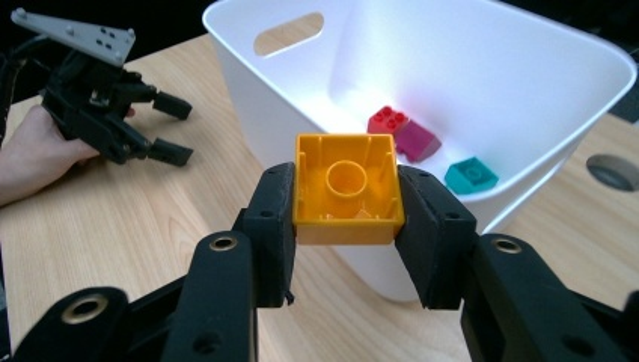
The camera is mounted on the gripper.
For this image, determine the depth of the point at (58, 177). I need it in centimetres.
32.6 centimetres
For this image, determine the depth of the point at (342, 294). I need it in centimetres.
25.9 centimetres
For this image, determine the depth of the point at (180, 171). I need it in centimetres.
35.3 centimetres
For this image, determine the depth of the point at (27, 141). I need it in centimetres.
30.8 centimetres
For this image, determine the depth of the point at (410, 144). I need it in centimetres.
32.6 centimetres
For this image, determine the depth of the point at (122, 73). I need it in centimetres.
35.2 centimetres
